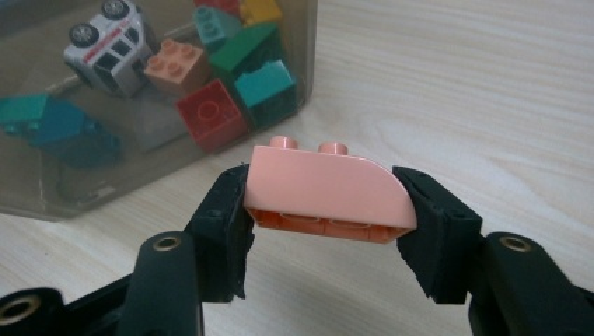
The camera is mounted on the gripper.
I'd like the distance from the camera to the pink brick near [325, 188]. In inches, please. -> The depth is 3.4 in.
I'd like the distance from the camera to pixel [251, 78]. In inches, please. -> The depth is 6.2 in.
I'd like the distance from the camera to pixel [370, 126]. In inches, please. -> The depth is 7.7 in.
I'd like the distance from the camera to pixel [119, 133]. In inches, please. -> The depth is 5.6 in.
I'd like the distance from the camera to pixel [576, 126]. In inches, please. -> The depth is 7.1 in.
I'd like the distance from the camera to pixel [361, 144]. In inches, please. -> The depth is 7.5 in.
